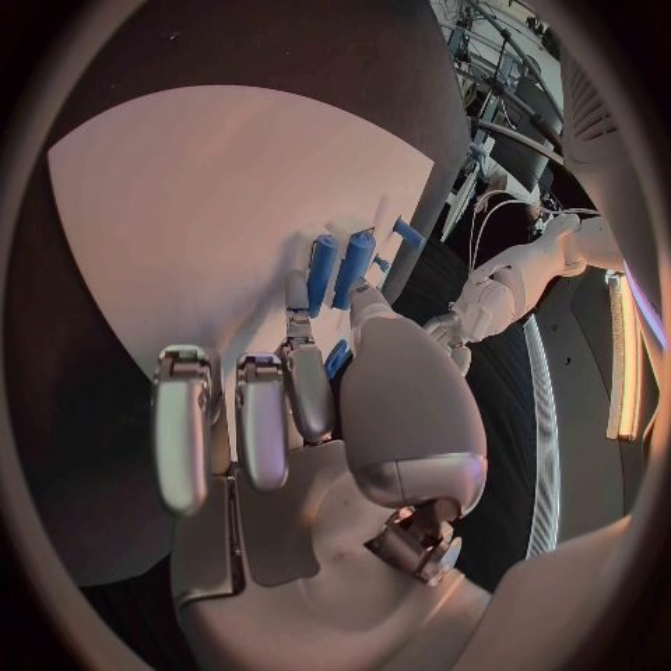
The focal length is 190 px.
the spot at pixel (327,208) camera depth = 0.128 m
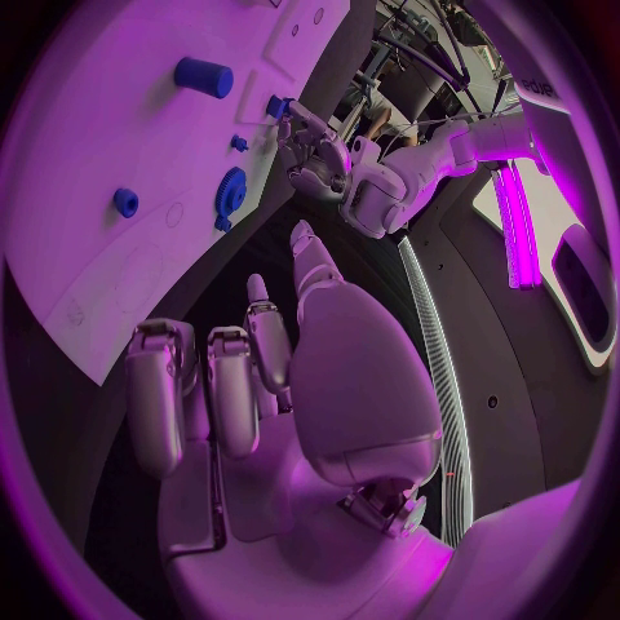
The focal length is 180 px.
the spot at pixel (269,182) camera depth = 0.375 m
